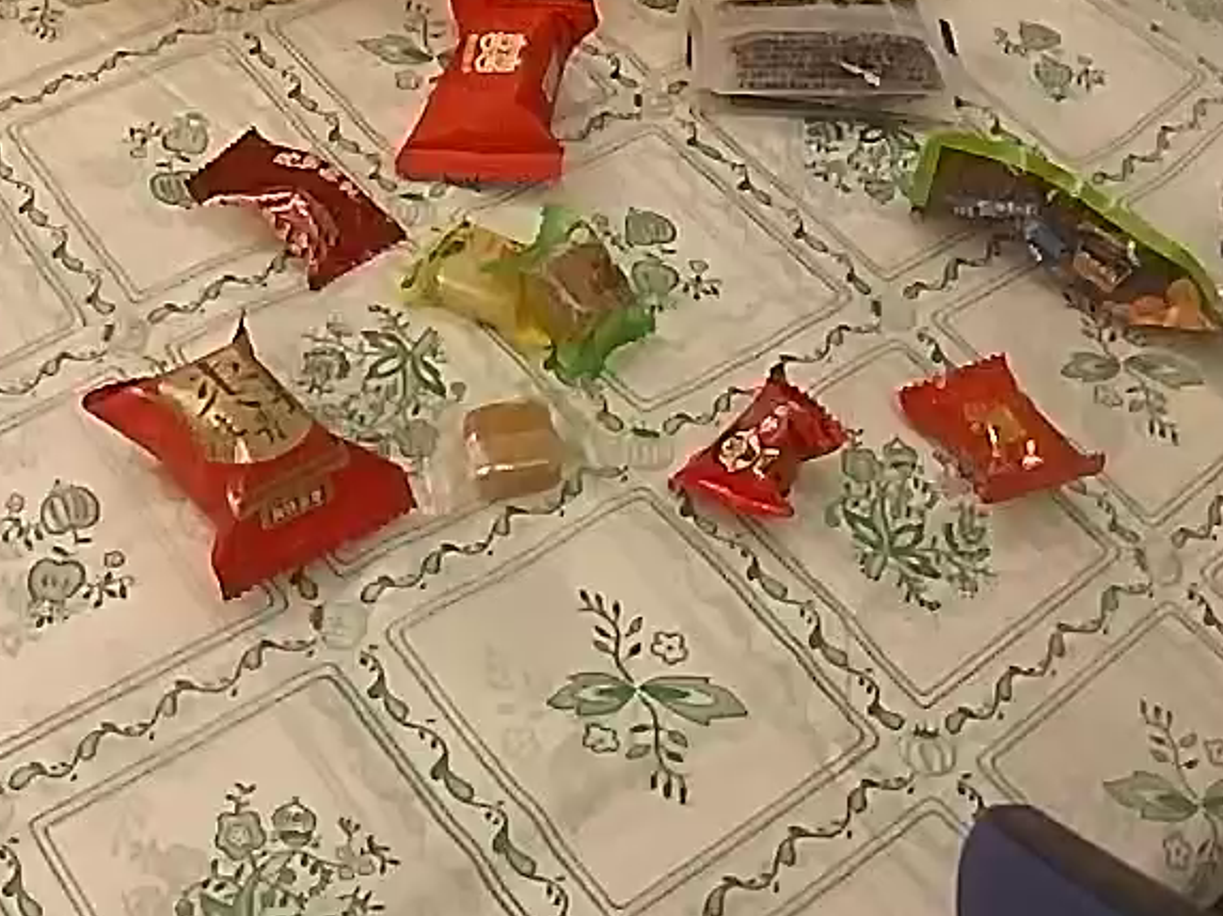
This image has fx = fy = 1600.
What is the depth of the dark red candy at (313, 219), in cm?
43.9
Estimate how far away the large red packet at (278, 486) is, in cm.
35.5
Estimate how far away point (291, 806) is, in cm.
32.2
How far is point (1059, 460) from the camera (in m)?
0.37
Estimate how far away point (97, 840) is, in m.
0.32
